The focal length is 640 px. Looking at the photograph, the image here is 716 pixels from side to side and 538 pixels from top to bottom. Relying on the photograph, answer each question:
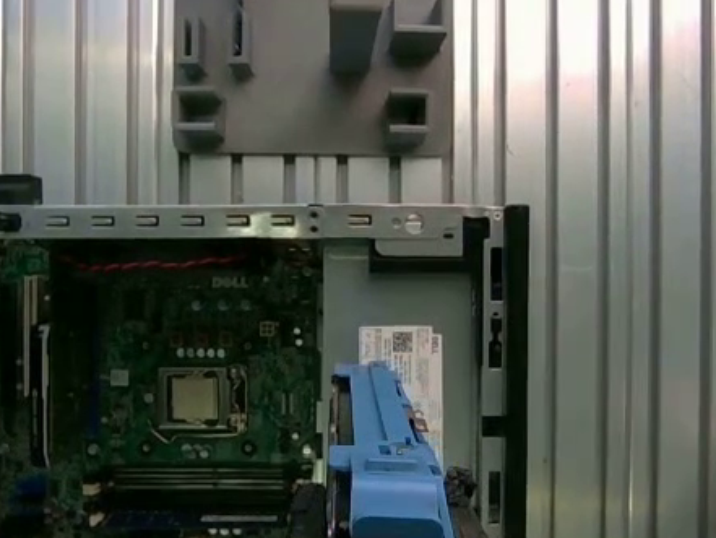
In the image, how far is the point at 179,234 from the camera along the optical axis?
311 millimetres

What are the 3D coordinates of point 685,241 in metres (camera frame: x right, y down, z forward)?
(0.250, -0.021, 0.493)

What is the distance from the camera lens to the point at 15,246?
46.2cm

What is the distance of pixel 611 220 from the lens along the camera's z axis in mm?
491

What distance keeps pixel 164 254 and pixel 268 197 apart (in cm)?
8.7

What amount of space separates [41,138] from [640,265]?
0.47m

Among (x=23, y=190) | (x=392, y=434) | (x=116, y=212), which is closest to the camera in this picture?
(x=392, y=434)

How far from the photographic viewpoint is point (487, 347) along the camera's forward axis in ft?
1.06

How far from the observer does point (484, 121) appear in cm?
48.6

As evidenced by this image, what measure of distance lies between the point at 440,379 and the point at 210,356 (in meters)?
0.20

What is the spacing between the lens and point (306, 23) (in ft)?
1.55

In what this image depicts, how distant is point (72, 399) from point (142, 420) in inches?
2.33

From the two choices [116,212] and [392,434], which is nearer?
[392,434]

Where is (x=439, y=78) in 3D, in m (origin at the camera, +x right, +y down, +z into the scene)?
(0.061, -0.143, 0.480)

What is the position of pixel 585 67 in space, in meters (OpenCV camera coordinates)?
(0.173, -0.153, 0.488)

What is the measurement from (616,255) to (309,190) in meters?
0.24

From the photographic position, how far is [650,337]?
1.623 feet

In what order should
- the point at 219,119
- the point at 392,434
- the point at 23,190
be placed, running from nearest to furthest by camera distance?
the point at 392,434
the point at 23,190
the point at 219,119

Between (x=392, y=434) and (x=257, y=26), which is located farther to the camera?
(x=257, y=26)

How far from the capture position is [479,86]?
48.6 cm

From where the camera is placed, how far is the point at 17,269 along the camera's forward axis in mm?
461

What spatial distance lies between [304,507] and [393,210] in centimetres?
19.4

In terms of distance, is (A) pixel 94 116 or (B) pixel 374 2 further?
(A) pixel 94 116
